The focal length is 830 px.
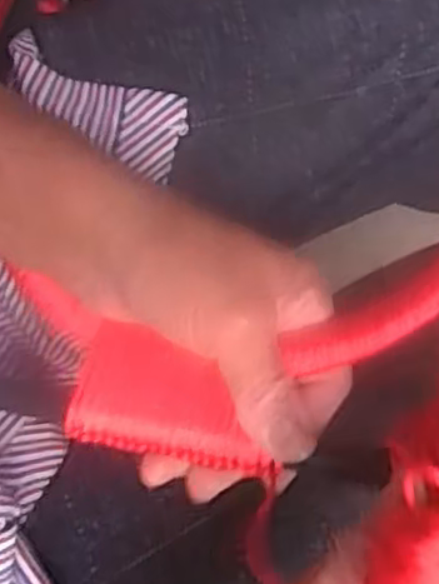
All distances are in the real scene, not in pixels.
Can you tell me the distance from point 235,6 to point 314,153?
0.248ft

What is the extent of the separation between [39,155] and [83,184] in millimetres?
21

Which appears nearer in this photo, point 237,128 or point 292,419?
point 292,419

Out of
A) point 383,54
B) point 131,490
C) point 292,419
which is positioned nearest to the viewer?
point 292,419

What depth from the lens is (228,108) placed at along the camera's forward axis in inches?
14.55

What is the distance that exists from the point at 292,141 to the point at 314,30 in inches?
2.04

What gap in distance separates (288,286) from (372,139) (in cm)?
9.9

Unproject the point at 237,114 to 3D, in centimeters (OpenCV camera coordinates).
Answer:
(0.8, -8.1, 37.1)

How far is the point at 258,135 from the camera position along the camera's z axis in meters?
0.376

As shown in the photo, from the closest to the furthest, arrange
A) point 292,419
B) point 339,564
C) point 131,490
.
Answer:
1. point 339,564
2. point 292,419
3. point 131,490

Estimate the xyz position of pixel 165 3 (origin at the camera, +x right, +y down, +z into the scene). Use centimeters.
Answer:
(-2.5, -13.6, 38.4)

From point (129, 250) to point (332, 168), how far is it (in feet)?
0.421

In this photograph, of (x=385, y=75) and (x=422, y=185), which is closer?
(x=385, y=75)

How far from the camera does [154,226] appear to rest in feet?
0.998

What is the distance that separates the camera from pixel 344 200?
41.3 centimetres

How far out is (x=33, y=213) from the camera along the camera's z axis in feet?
1.072

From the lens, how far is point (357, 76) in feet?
1.170

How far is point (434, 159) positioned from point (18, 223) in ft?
0.624

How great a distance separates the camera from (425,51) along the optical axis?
13.74 inches

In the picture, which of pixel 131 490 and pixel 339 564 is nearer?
pixel 339 564

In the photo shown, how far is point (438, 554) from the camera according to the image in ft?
0.726

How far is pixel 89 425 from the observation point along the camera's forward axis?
0.346 m

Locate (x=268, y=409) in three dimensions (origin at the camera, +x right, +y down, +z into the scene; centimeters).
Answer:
(1.9, 4.3, 31.4)
